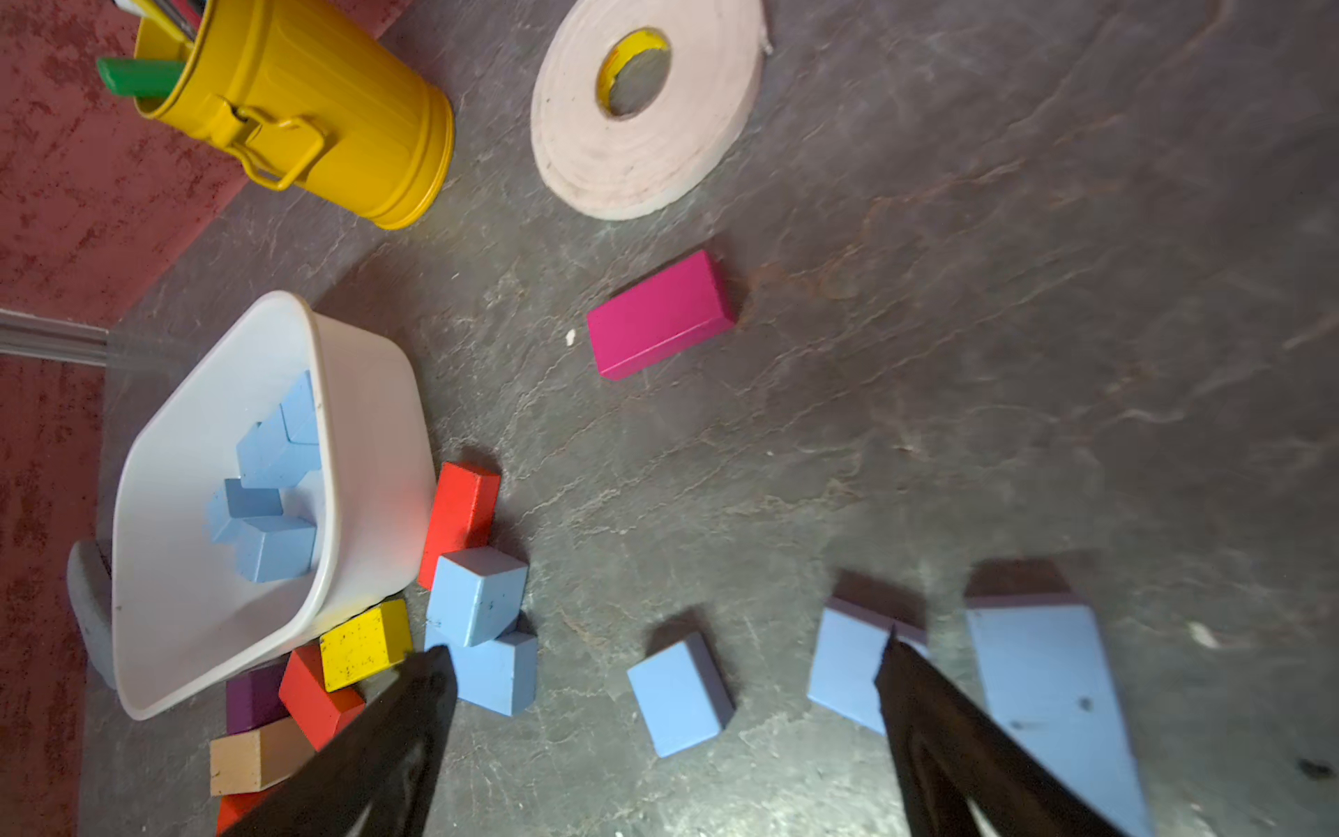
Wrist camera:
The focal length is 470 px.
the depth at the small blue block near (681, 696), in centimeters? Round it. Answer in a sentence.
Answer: The small blue block near (681, 696) sits 17 cm from the camera.
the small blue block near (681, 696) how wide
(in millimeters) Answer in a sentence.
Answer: The small blue block near (681, 696) measures 33 mm across.
